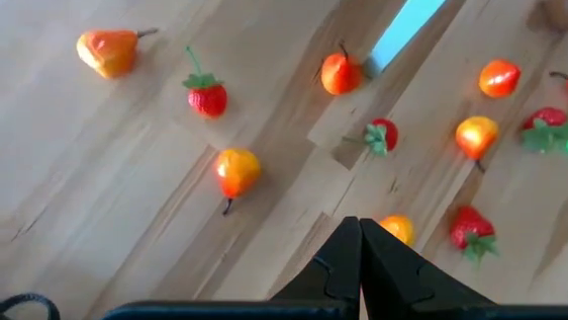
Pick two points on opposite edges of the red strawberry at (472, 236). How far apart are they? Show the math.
True size ~ 3.2 cm
Endpoints: (460, 249), (488, 221)
Size in the image = sqrt((488 - 460)**2 + (249 - 221)**2) = 40 px
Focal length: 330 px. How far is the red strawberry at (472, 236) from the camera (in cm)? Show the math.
Distance from the camera = focal length * true size / size in the image = 330 * 3.2 / 40 = 26.4 cm
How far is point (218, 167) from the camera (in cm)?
22.6
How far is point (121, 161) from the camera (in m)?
0.23
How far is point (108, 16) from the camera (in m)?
0.24
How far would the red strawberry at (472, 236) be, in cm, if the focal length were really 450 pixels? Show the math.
Distance from the camera = focal length * true size / size in the image = 450 * 3.2 / 40 = 36.0 cm
